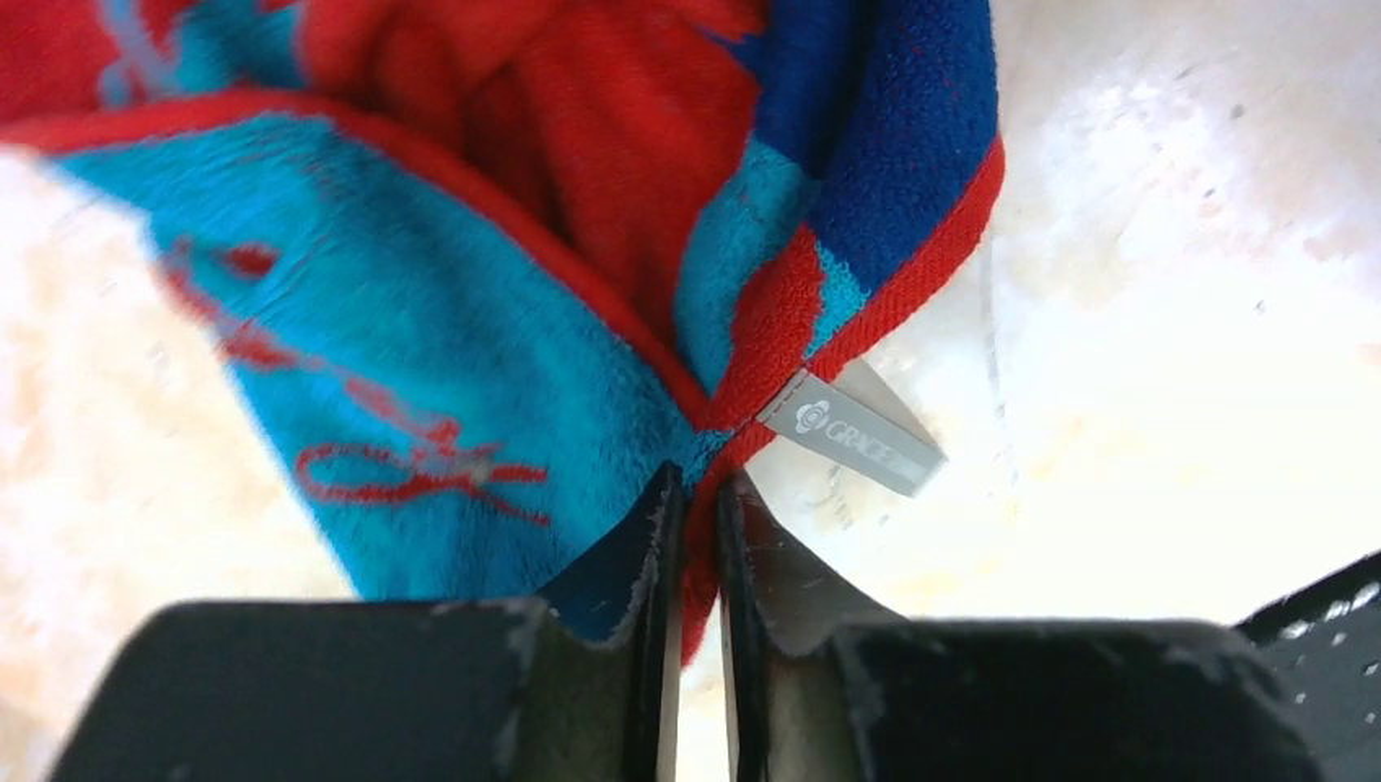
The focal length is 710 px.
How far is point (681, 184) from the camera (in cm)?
13.8
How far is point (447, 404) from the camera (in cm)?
15.5
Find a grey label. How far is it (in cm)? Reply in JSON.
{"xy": [813, 414], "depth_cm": 14.3}
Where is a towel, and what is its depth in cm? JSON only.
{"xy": [534, 215], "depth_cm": 14.4}
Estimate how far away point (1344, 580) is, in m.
0.163
